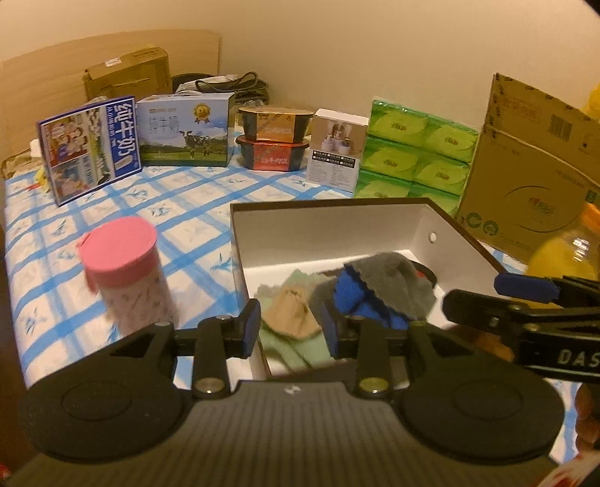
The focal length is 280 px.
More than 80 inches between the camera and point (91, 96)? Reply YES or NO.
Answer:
NO
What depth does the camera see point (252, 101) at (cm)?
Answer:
122.9 centimetres
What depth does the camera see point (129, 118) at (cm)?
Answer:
60.4 centimetres
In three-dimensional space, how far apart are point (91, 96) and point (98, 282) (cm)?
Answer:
120.7 centimetres
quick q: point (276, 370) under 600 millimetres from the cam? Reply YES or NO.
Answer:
YES
